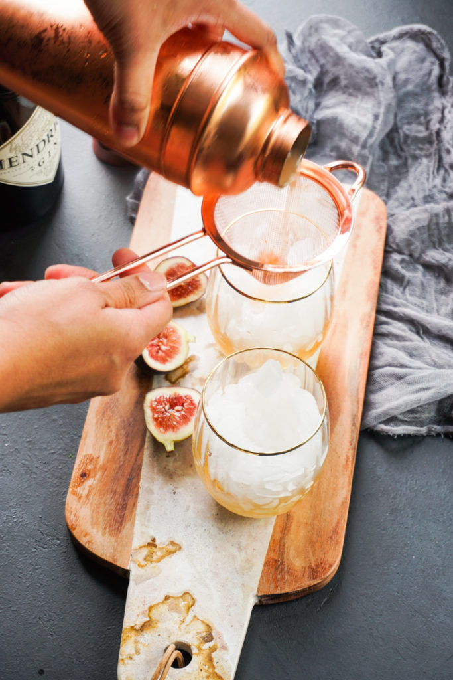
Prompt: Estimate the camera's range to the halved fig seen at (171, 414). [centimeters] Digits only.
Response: 69.9

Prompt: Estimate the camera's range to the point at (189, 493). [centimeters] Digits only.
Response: 68.6

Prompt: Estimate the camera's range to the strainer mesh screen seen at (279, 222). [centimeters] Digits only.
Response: 74.1

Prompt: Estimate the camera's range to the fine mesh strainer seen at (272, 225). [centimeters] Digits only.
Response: 74.2

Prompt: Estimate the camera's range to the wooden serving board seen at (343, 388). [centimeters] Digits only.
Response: 74.5

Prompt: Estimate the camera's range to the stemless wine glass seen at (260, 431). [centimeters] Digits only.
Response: 63.9

